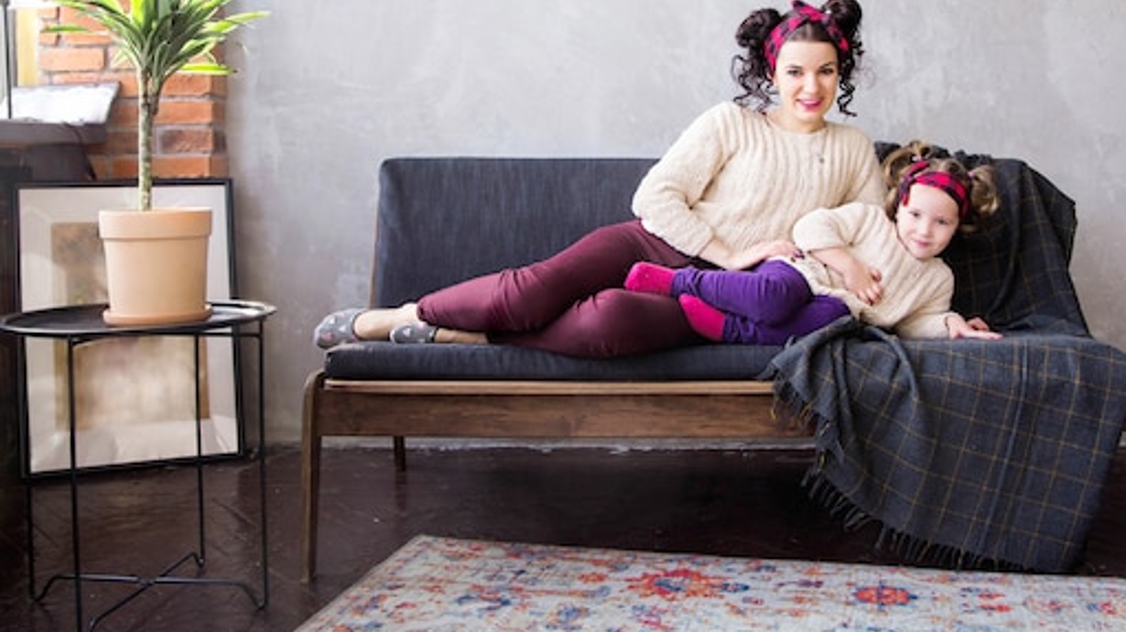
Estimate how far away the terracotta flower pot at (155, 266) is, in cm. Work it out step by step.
Edges: (155, 208), (155, 325)
Real span ≈ 23.4 cm
Span in the image = 325 - 208 = 117 px
Focal length ≈ 1160 px
Distance from the camera = focal length · real span / span in the image = 1160 · 23.4 / 117 = 232.0 cm
